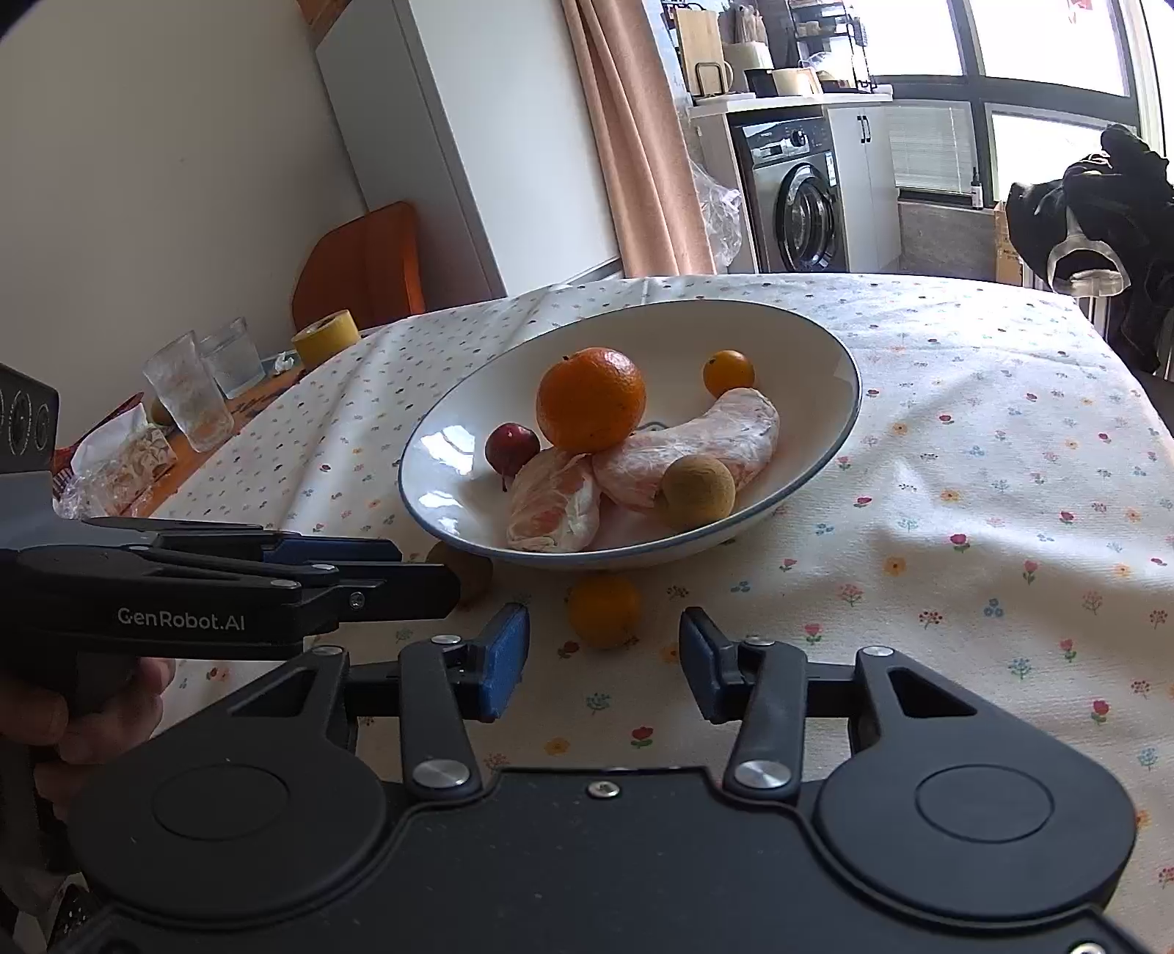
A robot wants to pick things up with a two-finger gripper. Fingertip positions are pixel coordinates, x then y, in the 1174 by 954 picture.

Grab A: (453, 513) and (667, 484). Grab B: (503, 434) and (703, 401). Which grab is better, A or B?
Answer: B

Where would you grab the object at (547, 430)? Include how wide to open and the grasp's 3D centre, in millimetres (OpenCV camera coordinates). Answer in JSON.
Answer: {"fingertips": [[715, 557], [729, 627]], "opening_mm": 30, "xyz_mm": [38, 34, 169]}

